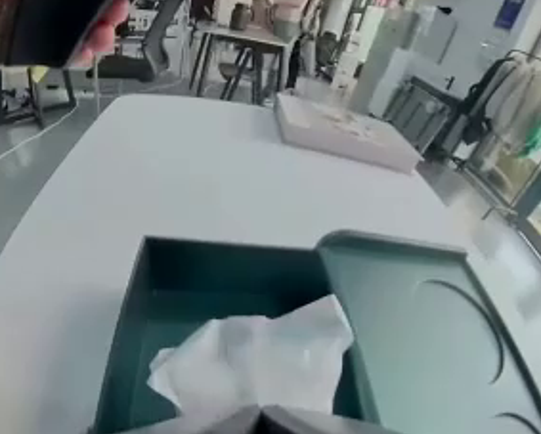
Prompt: Estimate the camera's range to the lid at [432, 352]. Answer in cm.
Response: 15.3

Prompt: From the camera, how far is the box at [140, 322] (cm)?
Response: 16.9

Prompt: Does the camera see the spot at pixel [27, 377] from a shorter distance than the spot at pixel [484, 115]? Write 1 for yes and 0 for no.
Response: 1

Prompt: How far off is the spot at pixel [396, 387] from whoever took this picture (cm)?
Response: 13.0

Prompt: The spot at pixel [138, 111] is how far from the camera (cm)?
Response: 46.5

Prompt: depth from camera for the spot at pixel [113, 197]
Answer in cm.
Response: 28.6

Prompt: Along the viewing direction, how far away is the spot at pixel [415, 427] (cm)?
Response: 11.4

